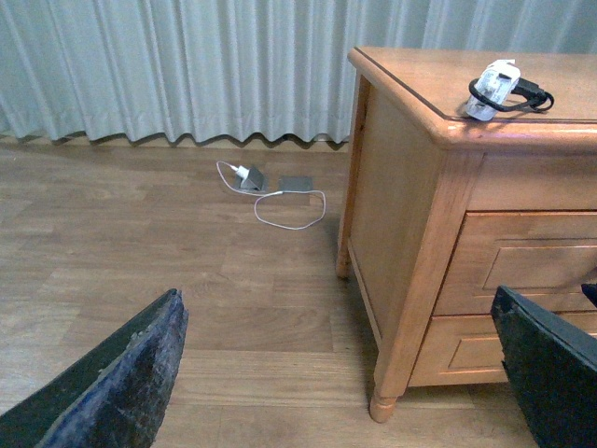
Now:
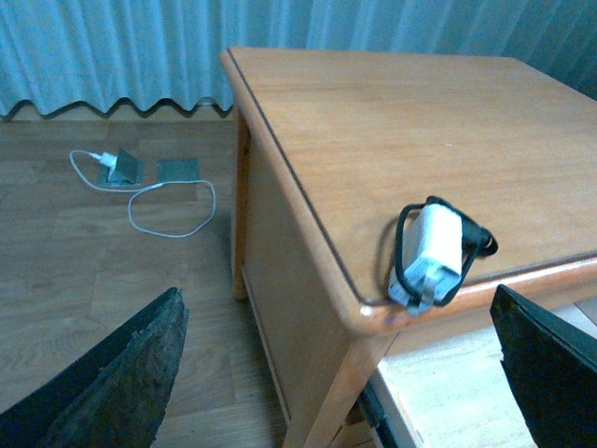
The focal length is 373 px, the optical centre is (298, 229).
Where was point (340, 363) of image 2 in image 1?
[431, 201]
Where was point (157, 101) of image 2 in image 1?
[282, 134]
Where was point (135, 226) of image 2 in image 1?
[259, 218]
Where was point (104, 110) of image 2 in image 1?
[242, 140]
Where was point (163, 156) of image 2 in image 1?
[284, 174]
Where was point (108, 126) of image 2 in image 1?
[243, 152]
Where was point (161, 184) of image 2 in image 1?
[281, 192]
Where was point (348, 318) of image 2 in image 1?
[437, 129]
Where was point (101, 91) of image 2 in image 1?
[241, 125]
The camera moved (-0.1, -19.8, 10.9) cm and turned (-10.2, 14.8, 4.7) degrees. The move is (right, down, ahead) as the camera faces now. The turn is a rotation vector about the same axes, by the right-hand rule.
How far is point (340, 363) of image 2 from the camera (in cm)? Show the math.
Same point in image 1: (431, 201)
Lens distortion: small
Without the rotation = (431, 201) rotated by (10.2, -14.8, -4.7) degrees = (326, 129)
Disparity in y = 129 - 363 = -234 px
Pixels from centre = 129 - 229 = -100 px
Depth = (focal length * move down - pixels from centre * move ahead) / disparity = (373 * (-19.8) - (-100) * 10.9) / (-234) = (-7385.4 - (-1090)) / (-234) = -6295.4 / (-234) = 26.9 cm
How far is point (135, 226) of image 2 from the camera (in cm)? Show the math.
Same point in image 1: (259, 218)
Lens distortion: small
Without the rotation = (259, 218) rotated by (10.2, -14.8, -4.7) degrees = (151, 155)
Disparity in y = 155 - 226 = -71 px
Pixels from centre = 155 - 229 = -74 px
Depth = (focal length * move down - pixels from centre * move ahead) / disparity = (373 * (-19.8) - (-74) * 10.9) / (-71) = (-7385.4 - (-806.6)) / (-71) = -6578.8 / (-71) = 92.7 cm
